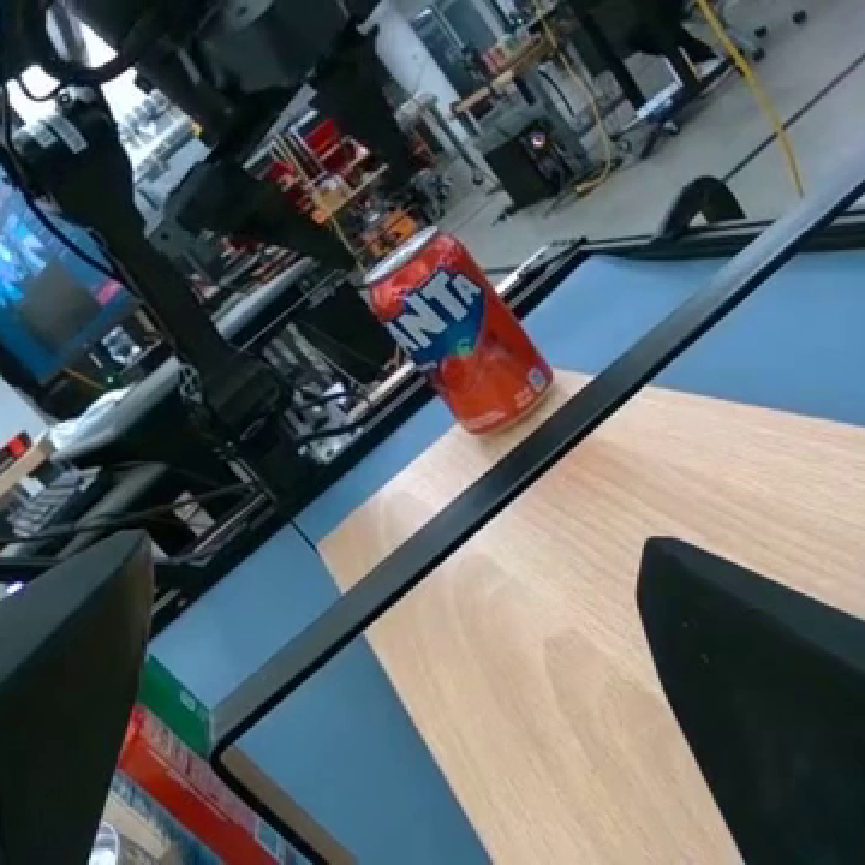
Would you say the end effector should go up or down, in its camera view, to point directly at the board near [527, 589]?
=> down
The board near [527, 589] is on the left or the right of the end effector?
=> right
How far ahead of the fingertips, along the gripper's axis, is the board near [527, 589] (cm)?
=> 17.1
